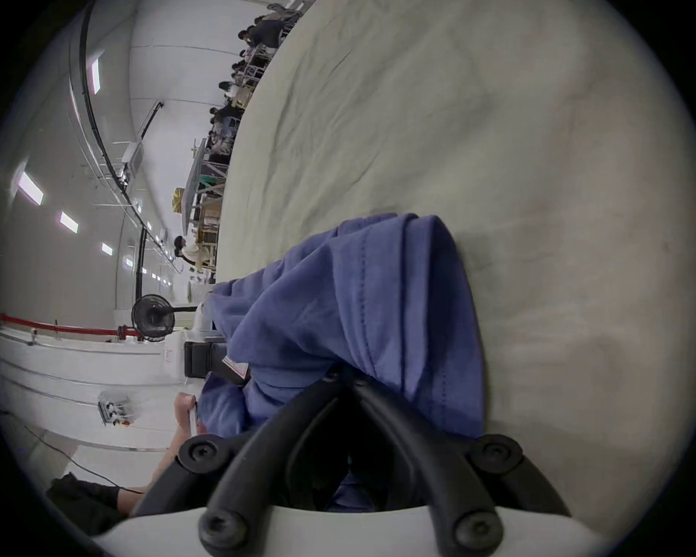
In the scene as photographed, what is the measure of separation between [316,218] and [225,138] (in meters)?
7.419

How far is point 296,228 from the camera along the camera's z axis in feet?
0.585

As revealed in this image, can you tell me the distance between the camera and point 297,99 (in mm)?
203

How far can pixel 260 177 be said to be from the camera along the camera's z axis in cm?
29.7

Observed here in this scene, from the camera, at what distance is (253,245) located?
30.0 cm

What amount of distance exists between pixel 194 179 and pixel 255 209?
1.302 metres

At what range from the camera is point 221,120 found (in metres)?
3.876

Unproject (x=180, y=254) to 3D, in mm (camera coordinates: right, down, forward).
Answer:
(-3258, -458, 3295)

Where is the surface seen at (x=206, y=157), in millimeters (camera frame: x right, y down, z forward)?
(-5204, -4419, 5872)

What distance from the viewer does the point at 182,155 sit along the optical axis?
704.0cm

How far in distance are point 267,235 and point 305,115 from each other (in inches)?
5.75

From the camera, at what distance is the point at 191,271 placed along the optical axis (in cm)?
757.0

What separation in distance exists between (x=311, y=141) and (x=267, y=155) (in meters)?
0.156

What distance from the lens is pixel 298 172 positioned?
178 millimetres

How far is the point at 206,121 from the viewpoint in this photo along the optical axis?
5.752 m

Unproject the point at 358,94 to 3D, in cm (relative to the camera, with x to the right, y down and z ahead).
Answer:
(0.7, -12.7, 11.1)
